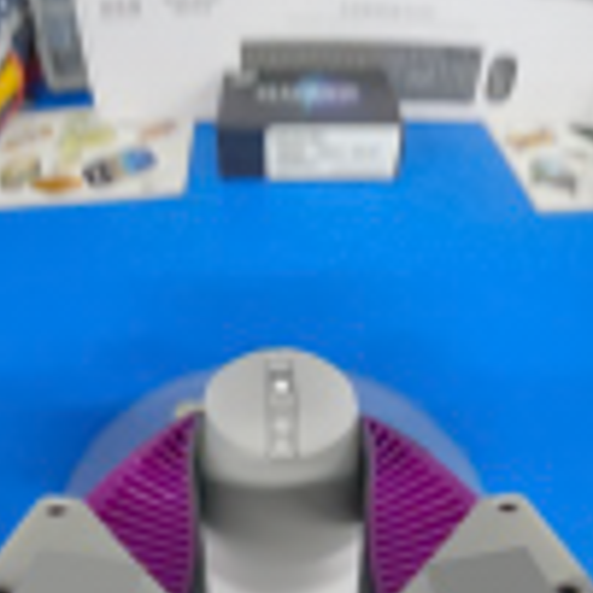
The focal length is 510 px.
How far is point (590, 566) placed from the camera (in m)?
0.209

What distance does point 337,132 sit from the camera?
364mm

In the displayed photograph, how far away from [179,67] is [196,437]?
1.211 feet

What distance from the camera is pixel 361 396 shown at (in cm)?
27.7

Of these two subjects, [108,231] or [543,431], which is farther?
[108,231]

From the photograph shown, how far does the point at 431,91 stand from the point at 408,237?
17.0 cm

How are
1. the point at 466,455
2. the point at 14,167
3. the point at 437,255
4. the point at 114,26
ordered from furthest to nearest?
the point at 14,167, the point at 114,26, the point at 437,255, the point at 466,455

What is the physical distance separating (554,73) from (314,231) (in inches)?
11.64

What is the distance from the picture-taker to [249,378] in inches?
5.70

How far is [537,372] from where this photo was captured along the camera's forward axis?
288 millimetres

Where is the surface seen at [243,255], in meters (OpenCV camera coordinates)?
(-0.036, -0.028, 0.349)

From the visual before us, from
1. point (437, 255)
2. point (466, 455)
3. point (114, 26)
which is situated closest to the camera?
point (466, 455)

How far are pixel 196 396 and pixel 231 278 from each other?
0.091 m

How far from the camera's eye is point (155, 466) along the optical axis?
123mm

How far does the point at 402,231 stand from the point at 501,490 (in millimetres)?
197

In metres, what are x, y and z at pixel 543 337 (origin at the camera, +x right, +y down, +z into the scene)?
(0.158, 0.031, 0.304)

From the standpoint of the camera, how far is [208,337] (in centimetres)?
30.6

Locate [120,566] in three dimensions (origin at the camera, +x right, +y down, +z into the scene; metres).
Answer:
(-0.032, 0.052, 0.083)

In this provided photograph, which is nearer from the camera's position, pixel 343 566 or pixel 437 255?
pixel 343 566

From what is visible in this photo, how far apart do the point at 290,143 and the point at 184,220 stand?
0.319ft

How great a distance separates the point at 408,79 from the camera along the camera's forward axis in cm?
42.6

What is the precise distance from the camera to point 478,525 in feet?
0.314
